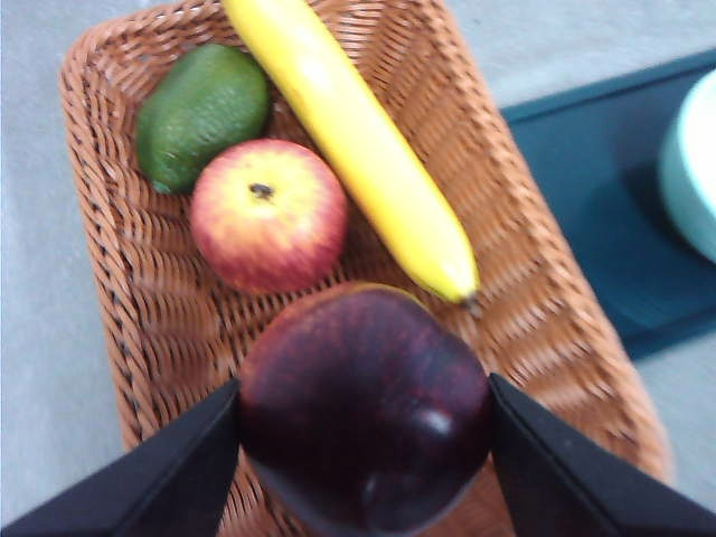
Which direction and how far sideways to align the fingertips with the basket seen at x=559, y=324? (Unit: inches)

3.3 to the right

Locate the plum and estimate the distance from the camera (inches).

x=365, y=415, 3.8 inches

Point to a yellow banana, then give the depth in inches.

x=358, y=147, 9.8 inches

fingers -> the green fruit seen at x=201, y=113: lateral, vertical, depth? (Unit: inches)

3.1 to the left, 2.2 up, 5.9 forward

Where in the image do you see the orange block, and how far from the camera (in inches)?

Not in frame.

